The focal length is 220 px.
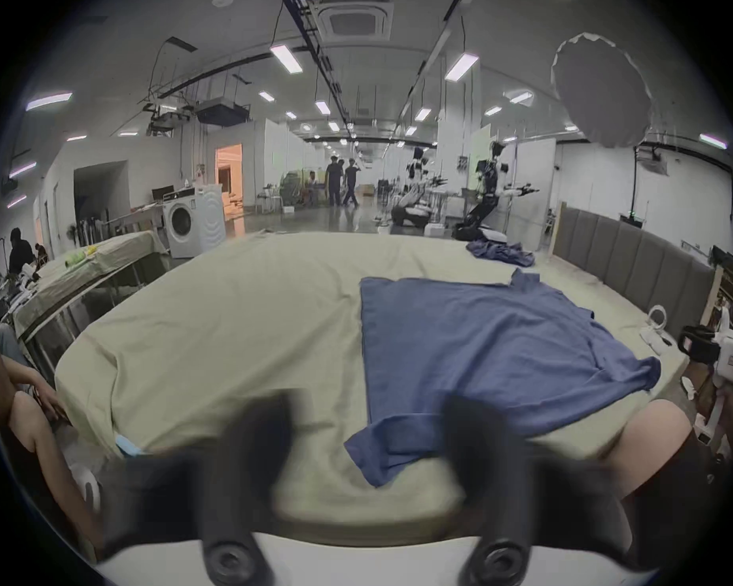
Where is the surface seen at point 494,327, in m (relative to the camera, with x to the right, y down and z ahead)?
(0.241, 0.066, 0.377)

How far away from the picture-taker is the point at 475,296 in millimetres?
519

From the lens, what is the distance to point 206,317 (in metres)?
0.380

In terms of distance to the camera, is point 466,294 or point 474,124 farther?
point 474,124

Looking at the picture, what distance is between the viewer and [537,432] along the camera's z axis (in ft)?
0.604

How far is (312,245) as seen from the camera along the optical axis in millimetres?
885

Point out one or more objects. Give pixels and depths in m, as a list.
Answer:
- blue shirt (481,351): 0.327 m

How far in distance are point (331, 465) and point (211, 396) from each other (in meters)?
0.173

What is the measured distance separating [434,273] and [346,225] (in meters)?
3.803

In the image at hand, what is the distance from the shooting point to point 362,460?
180 millimetres

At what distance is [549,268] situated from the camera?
0.848 m

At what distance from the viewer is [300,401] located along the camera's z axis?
242mm

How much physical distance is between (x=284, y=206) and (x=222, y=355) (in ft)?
21.710

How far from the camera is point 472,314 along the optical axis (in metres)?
0.442

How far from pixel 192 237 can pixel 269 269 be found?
232.9 centimetres

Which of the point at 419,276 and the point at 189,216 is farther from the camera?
the point at 189,216

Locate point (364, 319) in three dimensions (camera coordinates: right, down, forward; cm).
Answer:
(-0.3, 4.8, 40.9)

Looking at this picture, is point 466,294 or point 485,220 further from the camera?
point 485,220
